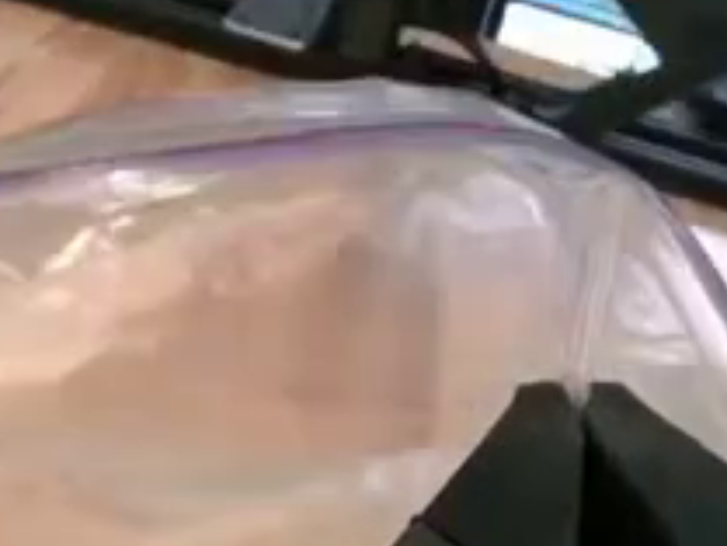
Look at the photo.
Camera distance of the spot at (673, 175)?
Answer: 69.5 cm.
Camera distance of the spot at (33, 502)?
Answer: 37.2 cm.
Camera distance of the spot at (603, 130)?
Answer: 70.1 cm.
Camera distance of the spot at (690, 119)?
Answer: 75.4 cm.
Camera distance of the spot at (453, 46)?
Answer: 74.9 cm.
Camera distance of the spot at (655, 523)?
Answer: 7.4 cm.
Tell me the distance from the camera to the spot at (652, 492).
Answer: Somewhere near 7.9 cm.
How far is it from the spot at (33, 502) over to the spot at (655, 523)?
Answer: Around 32.8 cm.
